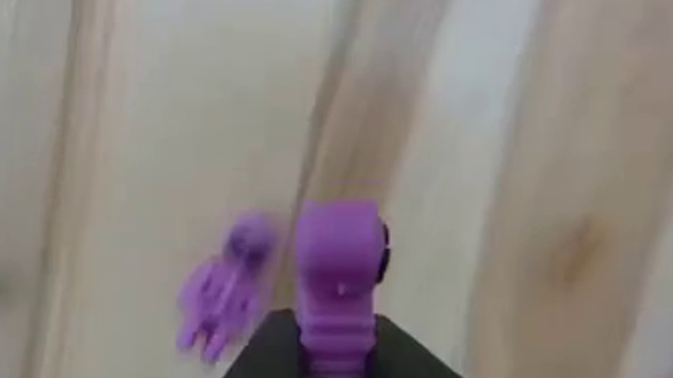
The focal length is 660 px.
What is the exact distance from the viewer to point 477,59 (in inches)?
5.86

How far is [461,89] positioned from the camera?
0.149m

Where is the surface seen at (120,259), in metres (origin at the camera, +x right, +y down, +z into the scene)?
(-0.050, 0.016, 0.145)

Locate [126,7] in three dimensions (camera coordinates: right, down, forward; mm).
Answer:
(-45, -39, 139)

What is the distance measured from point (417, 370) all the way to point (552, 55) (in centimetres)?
9.3

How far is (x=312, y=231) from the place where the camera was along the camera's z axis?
83 millimetres

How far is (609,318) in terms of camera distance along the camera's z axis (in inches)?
6.28

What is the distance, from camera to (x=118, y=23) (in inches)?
5.47

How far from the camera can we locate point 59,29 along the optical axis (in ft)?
0.452

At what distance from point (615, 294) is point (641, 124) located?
3.9 centimetres

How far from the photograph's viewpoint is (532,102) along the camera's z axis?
0.497 feet

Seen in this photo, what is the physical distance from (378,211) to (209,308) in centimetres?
4.5

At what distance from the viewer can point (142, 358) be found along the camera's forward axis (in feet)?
0.485

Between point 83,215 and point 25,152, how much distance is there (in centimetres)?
1.9

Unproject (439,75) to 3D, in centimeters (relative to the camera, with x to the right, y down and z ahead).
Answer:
(2.2, -2.5, 14.8)

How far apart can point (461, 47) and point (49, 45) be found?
0.294 feet

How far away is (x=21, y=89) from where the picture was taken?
138 mm
